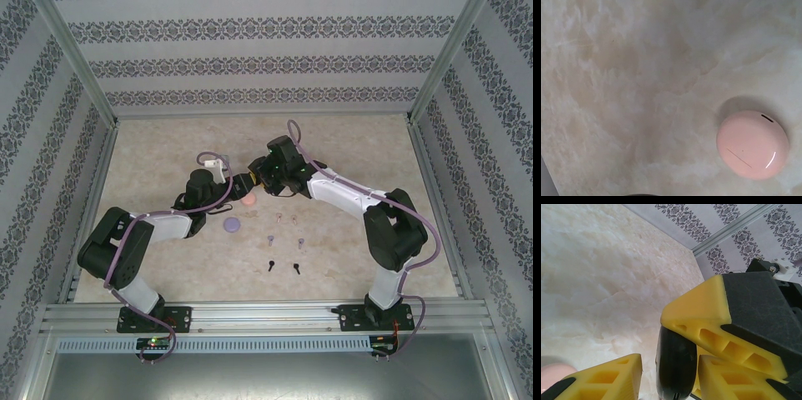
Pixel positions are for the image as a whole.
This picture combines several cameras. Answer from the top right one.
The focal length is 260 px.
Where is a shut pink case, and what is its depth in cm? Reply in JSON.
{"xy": [752, 143], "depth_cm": 17.3}
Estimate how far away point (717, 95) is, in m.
0.204
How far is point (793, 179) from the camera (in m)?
0.178
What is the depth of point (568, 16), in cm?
33.1
